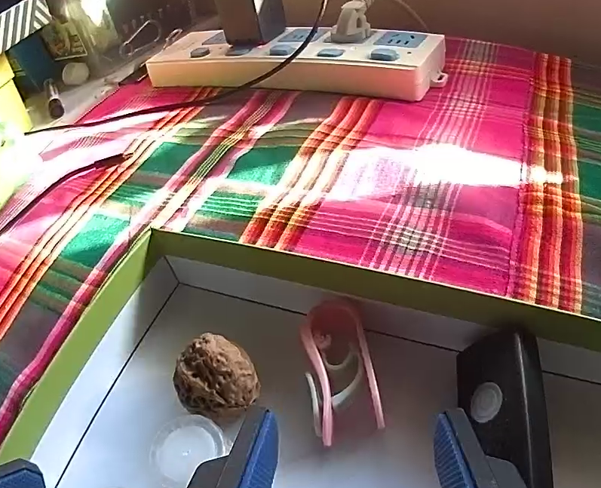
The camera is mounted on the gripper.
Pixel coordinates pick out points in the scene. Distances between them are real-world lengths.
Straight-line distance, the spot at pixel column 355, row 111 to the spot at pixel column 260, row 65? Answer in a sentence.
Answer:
The straight-line distance between the spot at pixel column 355, row 111 and the spot at pixel column 260, row 65 is 92 mm.
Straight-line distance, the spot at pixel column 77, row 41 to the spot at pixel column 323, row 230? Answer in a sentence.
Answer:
The straight-line distance between the spot at pixel column 77, row 41 and the spot at pixel column 323, row 230 is 432 mm.
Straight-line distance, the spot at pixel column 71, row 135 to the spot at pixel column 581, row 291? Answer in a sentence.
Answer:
The straight-line distance between the spot at pixel column 71, row 135 and the spot at pixel column 581, row 291 is 397 mm.
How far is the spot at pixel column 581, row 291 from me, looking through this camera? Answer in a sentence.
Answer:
The distance between the camera and the spot at pixel column 581, row 291 comes out to 169 mm.
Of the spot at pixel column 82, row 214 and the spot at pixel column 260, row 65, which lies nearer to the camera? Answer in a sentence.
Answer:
Between the spot at pixel column 82, row 214 and the spot at pixel column 260, row 65, the one more in the foreground is the spot at pixel column 82, row 214.
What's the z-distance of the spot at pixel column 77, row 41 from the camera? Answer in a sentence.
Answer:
The camera is separated from the spot at pixel column 77, row 41 by 459 mm.
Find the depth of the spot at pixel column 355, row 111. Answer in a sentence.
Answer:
In camera coordinates, the spot at pixel column 355, row 111 has a depth of 296 mm.
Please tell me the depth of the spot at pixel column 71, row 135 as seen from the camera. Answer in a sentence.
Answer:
From the lens, the spot at pixel column 71, row 135 is about 370 mm away.
